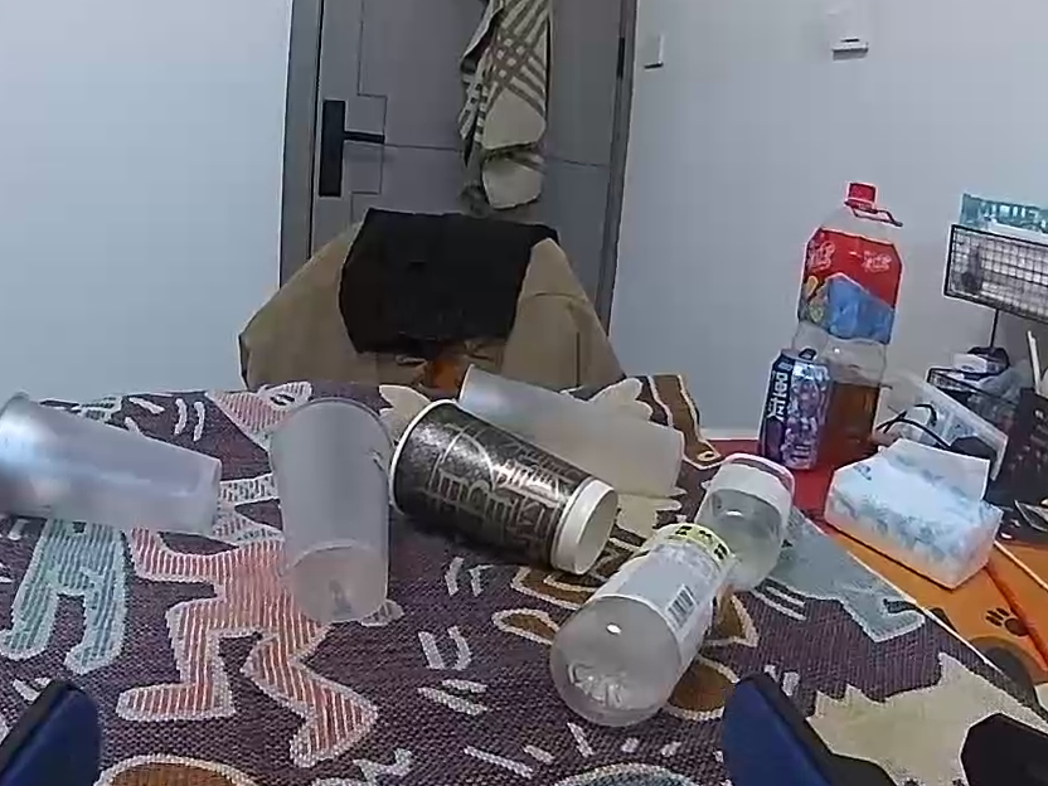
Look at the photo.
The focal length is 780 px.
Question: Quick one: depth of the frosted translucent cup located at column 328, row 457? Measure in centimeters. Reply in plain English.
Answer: The z-distance from the camera to the frosted translucent cup located at column 328, row 457 is 48.8 cm.

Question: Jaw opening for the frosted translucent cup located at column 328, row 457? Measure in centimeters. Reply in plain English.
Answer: The real-world width of the frosted translucent cup located at column 328, row 457 is close to 6.3 cm.

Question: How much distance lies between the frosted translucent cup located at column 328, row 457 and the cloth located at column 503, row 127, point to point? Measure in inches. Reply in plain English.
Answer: Between the frosted translucent cup located at column 328, row 457 and the cloth located at column 503, row 127, the distance is 57.8 in.

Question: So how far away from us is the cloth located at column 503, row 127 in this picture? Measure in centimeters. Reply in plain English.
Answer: The cloth located at column 503, row 127 appears at a camera distance of 169.4 cm.

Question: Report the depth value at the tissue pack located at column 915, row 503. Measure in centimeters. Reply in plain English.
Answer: In camera coordinates, the tissue pack located at column 915, row 503 has a depth of 52.9 cm.

